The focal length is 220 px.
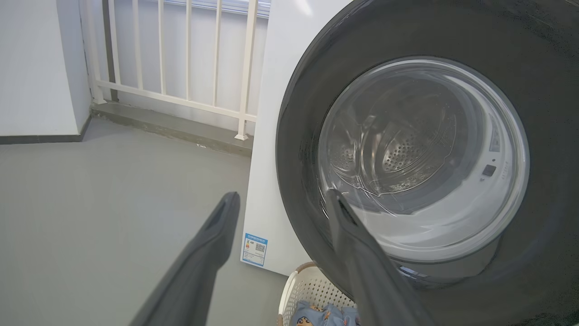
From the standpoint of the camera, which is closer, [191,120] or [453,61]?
[453,61]

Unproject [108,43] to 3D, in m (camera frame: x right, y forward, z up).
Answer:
(-1.029, 1.246, 0.643)

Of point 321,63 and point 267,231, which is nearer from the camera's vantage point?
point 321,63

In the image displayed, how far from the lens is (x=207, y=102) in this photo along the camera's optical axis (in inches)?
49.96

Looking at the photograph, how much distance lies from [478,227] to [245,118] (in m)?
1.03

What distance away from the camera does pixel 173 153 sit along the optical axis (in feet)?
3.77

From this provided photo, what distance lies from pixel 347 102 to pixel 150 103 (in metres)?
1.41

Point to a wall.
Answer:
[36, 68]

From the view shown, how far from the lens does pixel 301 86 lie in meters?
0.39

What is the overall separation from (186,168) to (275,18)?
85.0 centimetres

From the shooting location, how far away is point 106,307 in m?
0.47

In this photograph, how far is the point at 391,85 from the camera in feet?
1.29

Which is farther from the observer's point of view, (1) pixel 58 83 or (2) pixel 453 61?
(1) pixel 58 83

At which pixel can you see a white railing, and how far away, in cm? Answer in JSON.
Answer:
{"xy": [188, 68], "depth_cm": 119.6}

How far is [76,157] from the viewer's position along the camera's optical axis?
37.99 inches

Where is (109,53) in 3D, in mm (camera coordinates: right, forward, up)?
(-1036, 1268, 592)

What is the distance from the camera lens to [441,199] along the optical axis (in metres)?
0.45

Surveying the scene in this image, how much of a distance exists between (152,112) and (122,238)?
99.4cm

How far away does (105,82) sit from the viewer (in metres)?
1.31
